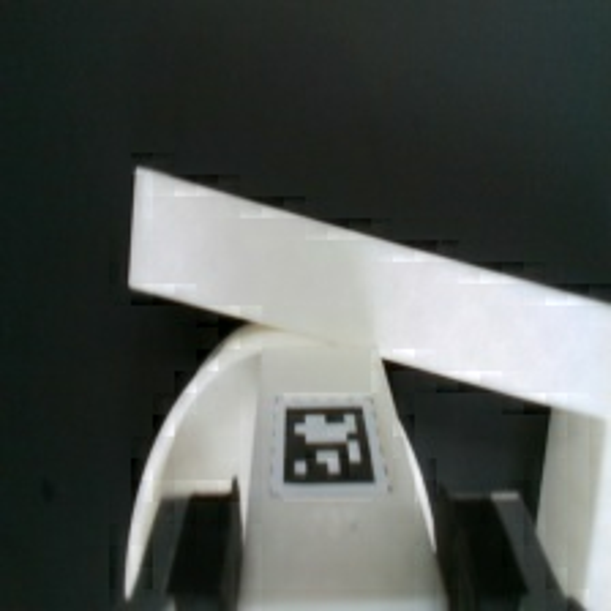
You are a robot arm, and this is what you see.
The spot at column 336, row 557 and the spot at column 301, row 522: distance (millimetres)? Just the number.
8

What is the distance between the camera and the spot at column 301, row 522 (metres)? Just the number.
0.079

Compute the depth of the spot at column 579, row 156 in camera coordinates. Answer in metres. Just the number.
0.162

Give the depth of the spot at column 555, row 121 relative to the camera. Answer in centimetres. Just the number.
16.1

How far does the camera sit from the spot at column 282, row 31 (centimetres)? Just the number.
15.7

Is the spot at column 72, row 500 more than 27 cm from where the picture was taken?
No.

